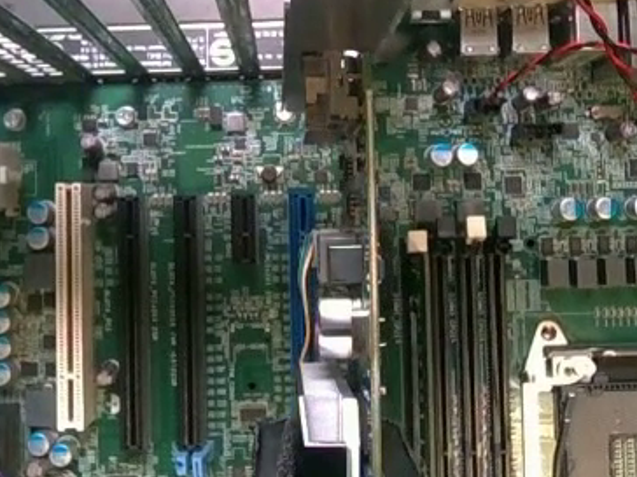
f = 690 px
> What depth does the camera see the surface at (440, 74) at? Round it. Answer in a sentence.
The surface at (440, 74) lies at roughly 25 centimetres from the camera.
> what depth is the bare processor socket @ (629, 432) at
Round it. Answer in a sentence.
From the lens, the bare processor socket @ (629, 432) is about 26 centimetres away.
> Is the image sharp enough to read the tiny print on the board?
No, it's too soft and low-res to read the tiny print reliably.
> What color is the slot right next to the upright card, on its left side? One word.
Blue
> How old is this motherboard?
Can't tell its age from the photo.
